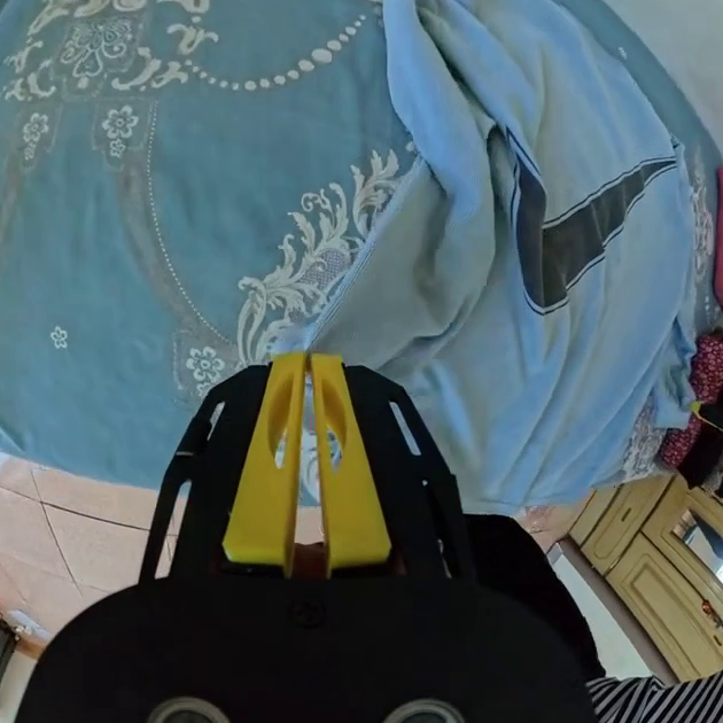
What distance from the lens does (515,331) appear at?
379 mm

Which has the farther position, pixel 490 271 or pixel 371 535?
pixel 490 271

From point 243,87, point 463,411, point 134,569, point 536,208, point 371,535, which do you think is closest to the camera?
point 371,535

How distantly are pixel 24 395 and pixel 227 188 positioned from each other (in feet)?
1.15

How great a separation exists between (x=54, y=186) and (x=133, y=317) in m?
0.17

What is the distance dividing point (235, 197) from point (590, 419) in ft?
2.05

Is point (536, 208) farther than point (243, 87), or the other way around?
point (536, 208)

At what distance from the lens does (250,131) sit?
0.24 meters

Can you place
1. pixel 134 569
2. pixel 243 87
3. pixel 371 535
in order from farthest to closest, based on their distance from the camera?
1. pixel 134 569
2. pixel 243 87
3. pixel 371 535

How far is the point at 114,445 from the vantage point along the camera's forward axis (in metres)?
0.30

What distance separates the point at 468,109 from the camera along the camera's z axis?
258 mm

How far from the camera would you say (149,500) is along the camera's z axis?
2.954 feet

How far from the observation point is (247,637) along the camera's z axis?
0.129 ft

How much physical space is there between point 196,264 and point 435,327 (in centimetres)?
24.8

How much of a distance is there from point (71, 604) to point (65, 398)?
83.81 inches

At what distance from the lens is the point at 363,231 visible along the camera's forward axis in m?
0.30

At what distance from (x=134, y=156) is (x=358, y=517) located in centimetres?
34.5

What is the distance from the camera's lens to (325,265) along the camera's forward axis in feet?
1.00

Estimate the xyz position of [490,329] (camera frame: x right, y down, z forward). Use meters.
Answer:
(0.155, -0.038, 0.371)

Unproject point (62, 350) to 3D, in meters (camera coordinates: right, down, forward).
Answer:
(-0.322, -0.014, 0.250)

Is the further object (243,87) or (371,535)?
(243,87)

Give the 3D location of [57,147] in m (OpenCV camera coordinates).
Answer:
(-0.293, -0.225, 0.182)

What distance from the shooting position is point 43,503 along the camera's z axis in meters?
0.79
